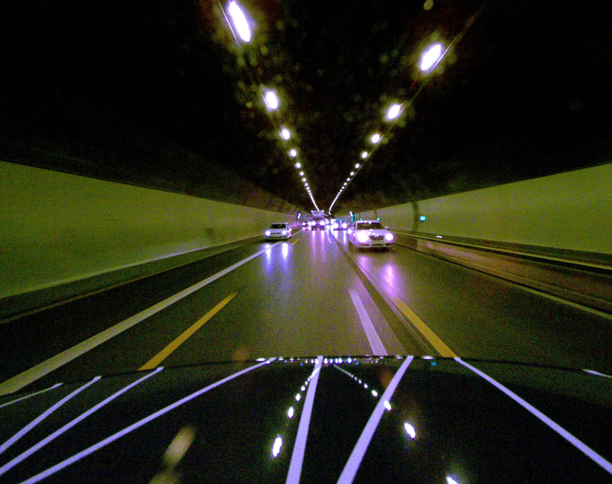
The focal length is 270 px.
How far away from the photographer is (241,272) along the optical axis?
9272 millimetres

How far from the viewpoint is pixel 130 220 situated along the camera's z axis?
1037cm

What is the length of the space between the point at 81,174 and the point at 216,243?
1033cm

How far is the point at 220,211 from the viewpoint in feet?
62.1

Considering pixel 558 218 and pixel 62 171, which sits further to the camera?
pixel 558 218

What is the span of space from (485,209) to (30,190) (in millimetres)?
19163

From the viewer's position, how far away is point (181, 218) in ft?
46.0

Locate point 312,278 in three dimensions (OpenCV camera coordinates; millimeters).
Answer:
(202, 1025, 7719)

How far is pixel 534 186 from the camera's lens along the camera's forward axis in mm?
11117

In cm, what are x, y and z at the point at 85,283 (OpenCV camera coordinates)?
(-631, 118, 819)

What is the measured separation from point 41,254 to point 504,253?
1546cm

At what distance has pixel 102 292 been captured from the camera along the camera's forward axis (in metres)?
7.09

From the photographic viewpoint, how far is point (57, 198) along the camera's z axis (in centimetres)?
752

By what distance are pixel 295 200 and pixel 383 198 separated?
788 inches

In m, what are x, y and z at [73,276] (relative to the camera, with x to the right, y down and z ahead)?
(-6.46, 0.92, 7.94)

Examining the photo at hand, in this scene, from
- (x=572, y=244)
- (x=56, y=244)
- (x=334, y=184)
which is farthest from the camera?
(x=334, y=184)

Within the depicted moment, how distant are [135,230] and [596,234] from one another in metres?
16.8

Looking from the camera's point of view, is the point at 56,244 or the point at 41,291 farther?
the point at 56,244

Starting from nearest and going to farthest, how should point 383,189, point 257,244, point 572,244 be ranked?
point 572,244 → point 257,244 → point 383,189

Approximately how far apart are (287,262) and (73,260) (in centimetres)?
653

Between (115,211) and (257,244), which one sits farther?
(257,244)

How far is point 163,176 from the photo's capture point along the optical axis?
11448 mm

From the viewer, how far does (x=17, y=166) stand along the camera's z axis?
6.35m
